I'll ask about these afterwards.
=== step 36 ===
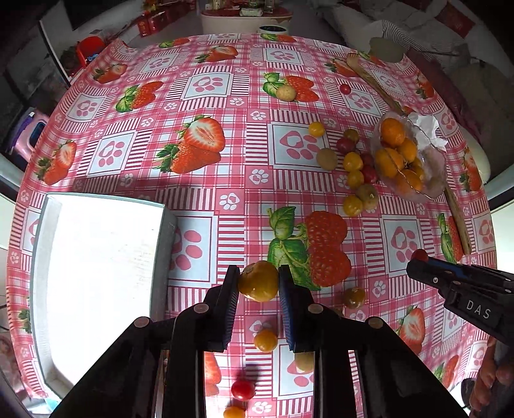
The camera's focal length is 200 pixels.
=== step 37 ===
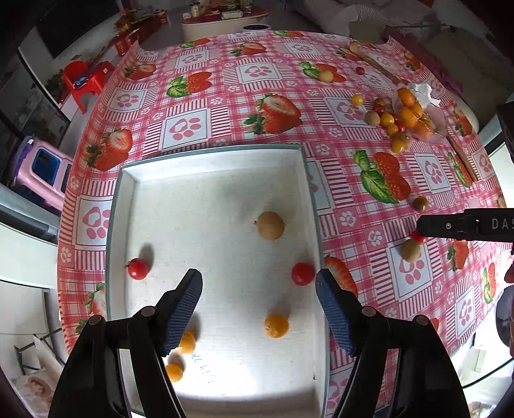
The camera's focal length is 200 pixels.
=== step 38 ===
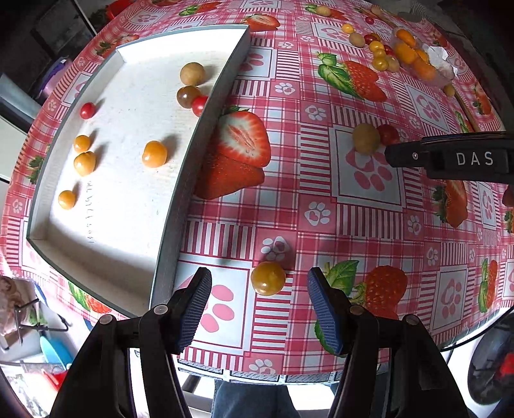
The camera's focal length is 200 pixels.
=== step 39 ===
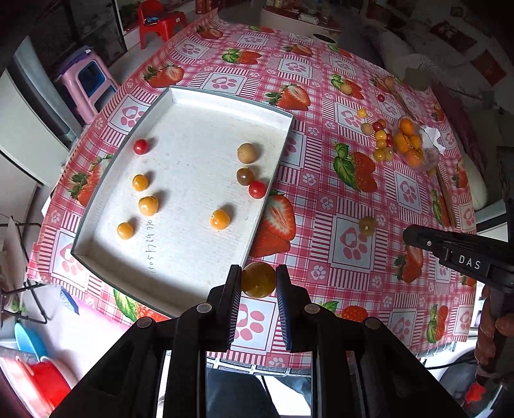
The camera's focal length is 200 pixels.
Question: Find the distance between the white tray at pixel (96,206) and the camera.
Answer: roughly 7.7 in

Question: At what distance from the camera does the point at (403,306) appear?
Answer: roughly 9.0 in

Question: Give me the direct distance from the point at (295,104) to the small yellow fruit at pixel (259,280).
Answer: roughly 12.2 in

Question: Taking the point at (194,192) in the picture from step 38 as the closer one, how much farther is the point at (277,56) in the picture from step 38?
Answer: roughly 1.0 in

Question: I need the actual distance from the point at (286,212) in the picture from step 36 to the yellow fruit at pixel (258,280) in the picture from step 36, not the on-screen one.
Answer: roughly 3.8 in

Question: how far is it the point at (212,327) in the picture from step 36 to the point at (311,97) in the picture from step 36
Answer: roughly 12.0 in

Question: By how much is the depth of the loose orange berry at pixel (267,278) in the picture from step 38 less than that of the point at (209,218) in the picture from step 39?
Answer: 4.3 in

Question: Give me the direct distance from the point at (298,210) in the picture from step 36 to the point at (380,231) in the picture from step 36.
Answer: roughly 4.0 in

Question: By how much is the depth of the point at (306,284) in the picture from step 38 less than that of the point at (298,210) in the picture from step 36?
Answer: 2.4 in

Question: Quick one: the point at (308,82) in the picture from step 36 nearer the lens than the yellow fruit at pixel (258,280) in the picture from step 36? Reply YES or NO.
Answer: NO

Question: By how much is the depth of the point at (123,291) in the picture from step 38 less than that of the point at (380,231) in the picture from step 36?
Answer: 2.7 in

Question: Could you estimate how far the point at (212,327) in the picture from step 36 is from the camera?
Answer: roughly 2.7 in

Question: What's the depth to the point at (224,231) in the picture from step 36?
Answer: roughly 7.2 in

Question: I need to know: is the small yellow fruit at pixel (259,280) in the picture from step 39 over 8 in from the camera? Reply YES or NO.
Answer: NO

